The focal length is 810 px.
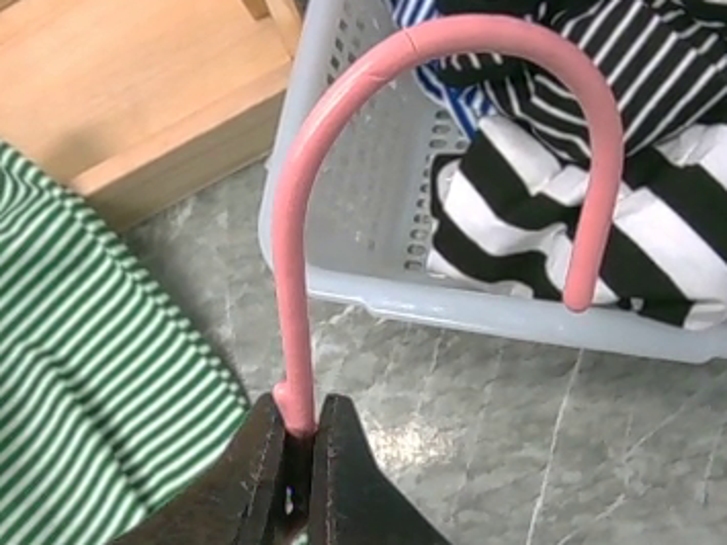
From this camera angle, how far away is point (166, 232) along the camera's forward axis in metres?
0.52

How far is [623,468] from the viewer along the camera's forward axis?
40.7 cm

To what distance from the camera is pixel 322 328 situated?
0.47 metres

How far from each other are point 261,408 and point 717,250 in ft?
0.74

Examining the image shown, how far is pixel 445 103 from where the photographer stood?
46.0 centimetres

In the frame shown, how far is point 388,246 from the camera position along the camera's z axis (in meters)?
0.47

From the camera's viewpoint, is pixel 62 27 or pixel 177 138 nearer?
pixel 177 138

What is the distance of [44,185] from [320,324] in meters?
0.18

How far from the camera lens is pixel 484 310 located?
1.123ft

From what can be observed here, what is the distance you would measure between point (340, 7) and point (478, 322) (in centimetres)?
18.6

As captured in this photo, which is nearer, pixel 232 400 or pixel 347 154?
pixel 347 154

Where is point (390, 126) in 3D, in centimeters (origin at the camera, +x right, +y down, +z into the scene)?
(1.5, -8.4, 46.9)

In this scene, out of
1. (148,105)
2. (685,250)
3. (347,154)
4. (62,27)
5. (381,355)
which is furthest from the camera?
(62,27)

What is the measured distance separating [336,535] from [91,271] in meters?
0.43

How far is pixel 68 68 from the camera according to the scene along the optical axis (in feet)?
1.90

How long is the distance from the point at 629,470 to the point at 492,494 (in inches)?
2.77

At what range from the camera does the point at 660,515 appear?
0.40 m

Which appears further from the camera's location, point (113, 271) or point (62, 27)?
point (62, 27)

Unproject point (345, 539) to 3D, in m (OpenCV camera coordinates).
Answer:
(-0.002, 0.027, 0.081)

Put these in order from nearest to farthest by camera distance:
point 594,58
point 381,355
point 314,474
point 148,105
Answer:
point 314,474 < point 594,58 < point 381,355 < point 148,105

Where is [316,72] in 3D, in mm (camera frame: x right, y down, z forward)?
(-24, -99, 405)

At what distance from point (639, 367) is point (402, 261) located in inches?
5.60

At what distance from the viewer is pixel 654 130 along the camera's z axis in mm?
326
